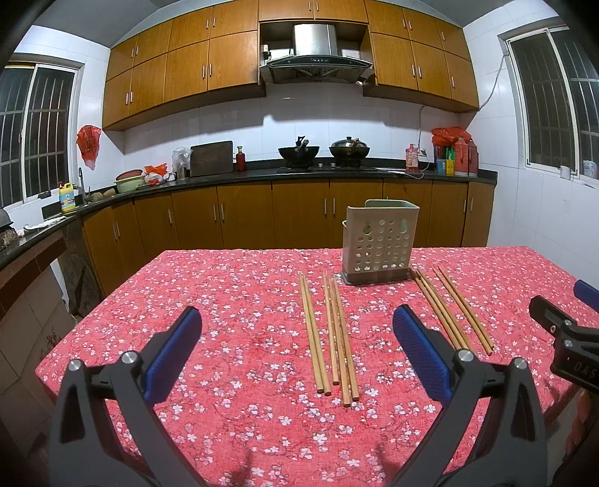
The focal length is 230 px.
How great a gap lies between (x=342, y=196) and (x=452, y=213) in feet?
3.135

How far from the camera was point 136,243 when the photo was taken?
1529 mm

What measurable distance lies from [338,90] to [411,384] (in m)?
2.224

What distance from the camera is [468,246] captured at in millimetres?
1658

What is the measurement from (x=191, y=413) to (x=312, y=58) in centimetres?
190.3

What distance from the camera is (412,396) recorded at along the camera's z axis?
183mm

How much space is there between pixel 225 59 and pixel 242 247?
152.0 centimetres

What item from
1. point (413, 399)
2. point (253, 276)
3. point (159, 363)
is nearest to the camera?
point (159, 363)

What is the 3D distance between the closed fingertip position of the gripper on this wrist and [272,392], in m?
0.147

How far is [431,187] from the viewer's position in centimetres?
148.8

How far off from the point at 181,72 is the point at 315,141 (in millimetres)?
1373

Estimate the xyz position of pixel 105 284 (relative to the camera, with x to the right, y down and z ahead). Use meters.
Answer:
(-1.322, 0.275, 1.147)

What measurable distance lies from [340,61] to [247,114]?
0.961 meters

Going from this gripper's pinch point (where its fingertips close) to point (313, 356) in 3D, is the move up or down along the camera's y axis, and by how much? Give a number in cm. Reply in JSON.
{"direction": "down", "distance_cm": 10.1}

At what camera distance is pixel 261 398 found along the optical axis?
0.199 meters

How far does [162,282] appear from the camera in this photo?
0.427 metres

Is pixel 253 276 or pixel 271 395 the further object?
pixel 253 276

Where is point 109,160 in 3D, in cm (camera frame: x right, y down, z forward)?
(-196.2, -87.2, 165.5)

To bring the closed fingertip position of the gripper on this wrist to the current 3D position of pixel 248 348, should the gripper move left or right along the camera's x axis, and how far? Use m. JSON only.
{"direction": "left", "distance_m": 0.064}

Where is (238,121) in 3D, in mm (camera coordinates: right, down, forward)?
(-550, -1121, 1848)

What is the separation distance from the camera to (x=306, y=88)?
1.751m

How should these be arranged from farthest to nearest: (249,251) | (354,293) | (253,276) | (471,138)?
1. (471,138)
2. (249,251)
3. (253,276)
4. (354,293)

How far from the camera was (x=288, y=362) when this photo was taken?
9.83 inches

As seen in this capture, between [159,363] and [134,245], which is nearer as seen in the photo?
[159,363]

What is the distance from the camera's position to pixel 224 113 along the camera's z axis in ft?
5.960

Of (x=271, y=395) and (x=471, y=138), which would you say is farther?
(x=471, y=138)

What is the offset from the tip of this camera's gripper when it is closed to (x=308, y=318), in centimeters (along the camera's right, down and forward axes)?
(1.5, 7.3, 19.2)
